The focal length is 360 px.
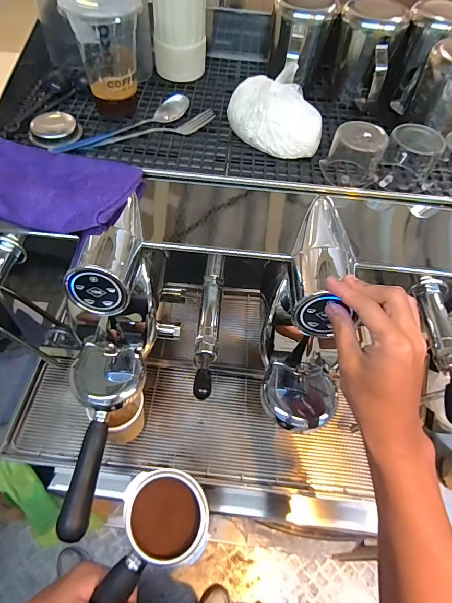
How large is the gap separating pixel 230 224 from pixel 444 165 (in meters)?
0.587

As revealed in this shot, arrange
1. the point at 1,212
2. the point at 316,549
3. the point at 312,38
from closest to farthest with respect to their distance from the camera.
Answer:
the point at 1,212
the point at 312,38
the point at 316,549

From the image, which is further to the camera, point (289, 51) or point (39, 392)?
point (39, 392)

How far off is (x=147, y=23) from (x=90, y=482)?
0.621 m

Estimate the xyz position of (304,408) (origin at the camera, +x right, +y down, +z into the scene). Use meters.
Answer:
(0.115, 0.157, 0.545)

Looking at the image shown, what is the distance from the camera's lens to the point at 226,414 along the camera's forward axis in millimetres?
612

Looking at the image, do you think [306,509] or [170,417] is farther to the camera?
[306,509]

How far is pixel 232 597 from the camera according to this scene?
4.013ft

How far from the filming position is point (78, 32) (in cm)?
41.0

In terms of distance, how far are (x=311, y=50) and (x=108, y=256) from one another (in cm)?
42.1

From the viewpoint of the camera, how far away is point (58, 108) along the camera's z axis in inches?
19.63

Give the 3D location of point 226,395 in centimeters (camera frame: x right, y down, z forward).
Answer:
(-0.1, 16.2, 63.1)

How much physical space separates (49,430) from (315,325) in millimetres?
468

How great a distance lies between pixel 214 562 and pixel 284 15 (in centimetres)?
152.2

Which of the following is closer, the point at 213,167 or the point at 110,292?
the point at 110,292

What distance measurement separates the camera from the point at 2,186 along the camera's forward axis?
398mm

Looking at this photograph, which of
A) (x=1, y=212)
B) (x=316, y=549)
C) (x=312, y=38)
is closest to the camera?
(x=1, y=212)

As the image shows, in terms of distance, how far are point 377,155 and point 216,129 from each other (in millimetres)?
217

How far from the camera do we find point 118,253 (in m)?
0.396

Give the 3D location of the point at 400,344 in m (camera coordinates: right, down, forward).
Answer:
(0.145, 0.036, 0.311)

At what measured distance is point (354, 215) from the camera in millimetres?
881

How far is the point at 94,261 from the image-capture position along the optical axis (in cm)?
36.9

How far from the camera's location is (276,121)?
459mm
